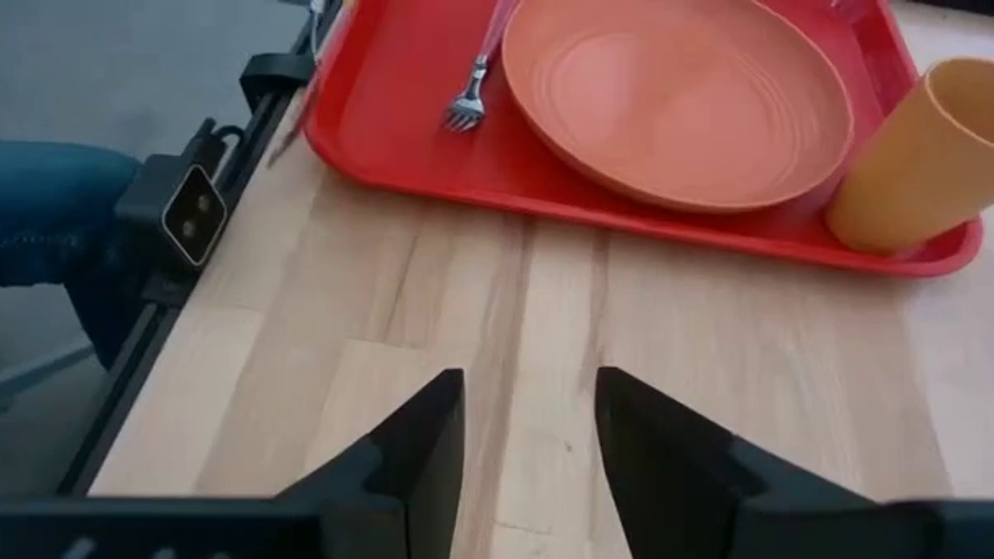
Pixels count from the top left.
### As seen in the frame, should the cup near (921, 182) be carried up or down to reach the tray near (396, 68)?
up

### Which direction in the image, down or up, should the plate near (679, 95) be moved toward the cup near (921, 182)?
down

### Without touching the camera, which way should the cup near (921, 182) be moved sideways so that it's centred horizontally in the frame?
left

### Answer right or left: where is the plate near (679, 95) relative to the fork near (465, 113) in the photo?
right

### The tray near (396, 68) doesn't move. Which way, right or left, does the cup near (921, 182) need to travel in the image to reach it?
left

